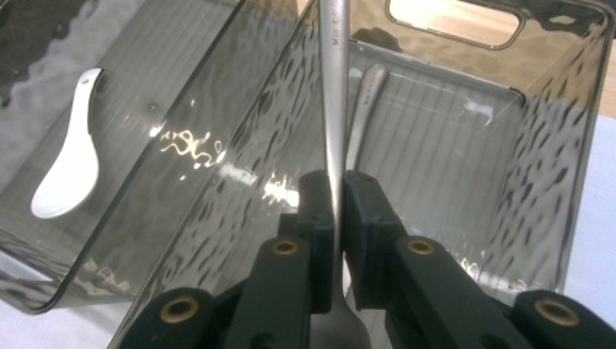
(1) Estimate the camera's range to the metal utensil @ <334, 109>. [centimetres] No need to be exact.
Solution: 9
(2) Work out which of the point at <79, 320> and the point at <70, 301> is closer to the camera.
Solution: point at <70, 301>
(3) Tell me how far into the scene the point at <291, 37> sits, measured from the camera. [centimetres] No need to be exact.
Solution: 18
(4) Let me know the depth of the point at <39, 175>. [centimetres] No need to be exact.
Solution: 24
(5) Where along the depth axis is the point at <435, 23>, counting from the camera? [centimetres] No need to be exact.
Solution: 22
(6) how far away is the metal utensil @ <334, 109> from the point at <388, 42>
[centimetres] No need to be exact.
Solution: 19
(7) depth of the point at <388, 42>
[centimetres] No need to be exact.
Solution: 25
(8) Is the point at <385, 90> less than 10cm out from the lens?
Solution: No
